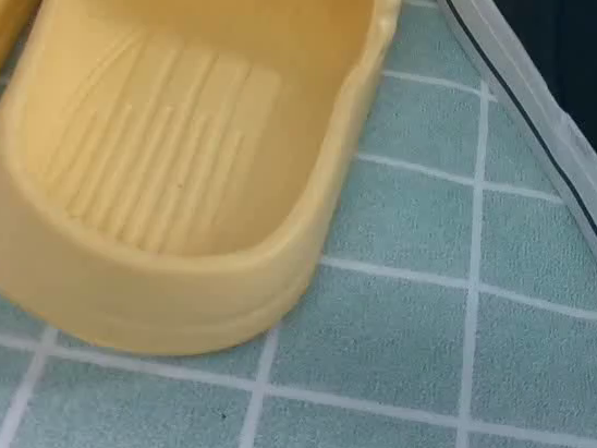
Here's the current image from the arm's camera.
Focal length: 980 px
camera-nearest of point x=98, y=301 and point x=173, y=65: Point x=98, y=301
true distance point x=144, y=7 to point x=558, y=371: 154mm
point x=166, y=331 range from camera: 215mm
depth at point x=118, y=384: 225mm
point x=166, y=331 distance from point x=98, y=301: 15mm
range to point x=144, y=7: 288mm
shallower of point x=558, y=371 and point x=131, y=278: Point x=131, y=278
